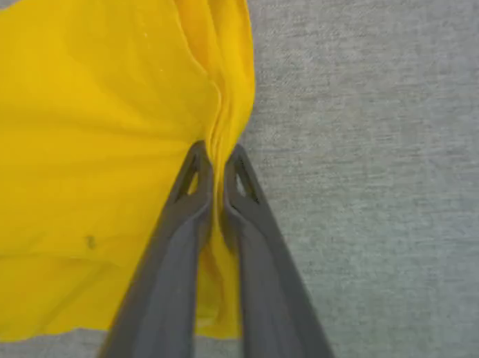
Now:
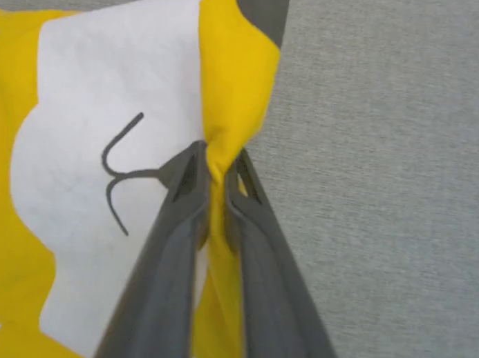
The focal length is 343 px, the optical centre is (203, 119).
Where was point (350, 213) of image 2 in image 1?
[336, 17]
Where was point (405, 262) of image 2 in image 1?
[440, 63]
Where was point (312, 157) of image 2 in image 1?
out of view
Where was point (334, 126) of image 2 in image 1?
out of view
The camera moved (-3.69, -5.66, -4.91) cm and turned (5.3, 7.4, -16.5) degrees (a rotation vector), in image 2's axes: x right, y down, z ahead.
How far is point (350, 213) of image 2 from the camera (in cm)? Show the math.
Match in image 1: (336, 17)
Lens distortion: small
Corrected for the turn = (336, 17) rotated by (-5.3, -7.4, 16.5) degrees = (303, 87)
Shift in y = 87 - 213 = -126 px
Pixels from centre = 87 - 119 = -32 px
Depth = (focal length × move down - pixels from centre × move ahead) / shift = (343 × (-5.66) - (-32) × (-4.91)) / (-126) = (-1941.38 - 157.12) / (-126) = -2098.5 / (-126) = 16.7 cm
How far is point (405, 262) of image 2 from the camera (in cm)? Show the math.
Match in image 1: (440, 63)
Lens distortion: small
Corrected for the turn = (440, 63) rotated by (-5.3, -7.4, 16.5) degrees = (381, 156)
Shift in y = 156 - 262 = -106 px
Pixels from centre = 156 - 119 = 37 px
Depth = (focal length × move down - pixels from centre × move ahead) / shift = (343 × (-5.66) - 37 × (-4.91)) / (-106) = (-1941.38 - (-181.67)) / (-106) = -1759.71 / (-106) = 16.6 cm
